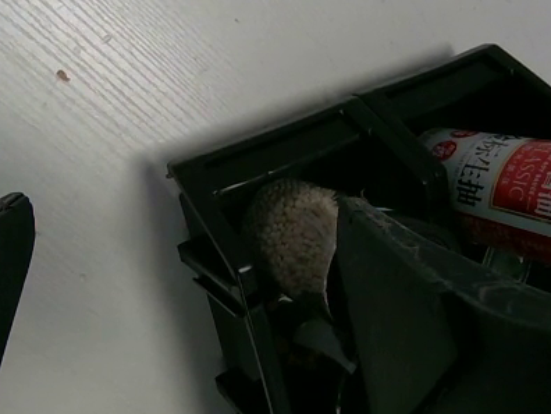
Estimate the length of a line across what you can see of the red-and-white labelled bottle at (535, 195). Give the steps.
Actual size ≈ 5.9 cm
Edges: (528, 255), (542, 139)
Size in the image = √((542 − 528)² + (255 − 139)²) = 117 px
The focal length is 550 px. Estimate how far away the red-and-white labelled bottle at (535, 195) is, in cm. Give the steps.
Distance = focal length × actual size ÷ size in the image = 550 × 5.9 ÷ 117 = 27.7 cm
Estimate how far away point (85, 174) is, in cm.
28.0
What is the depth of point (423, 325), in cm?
9.0
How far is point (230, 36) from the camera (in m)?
0.306
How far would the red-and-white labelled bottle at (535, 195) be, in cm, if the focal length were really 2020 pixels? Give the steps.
Distance = focal length × actual size ÷ size in the image = 2020 × 5.9 ÷ 117 = 101.9 cm
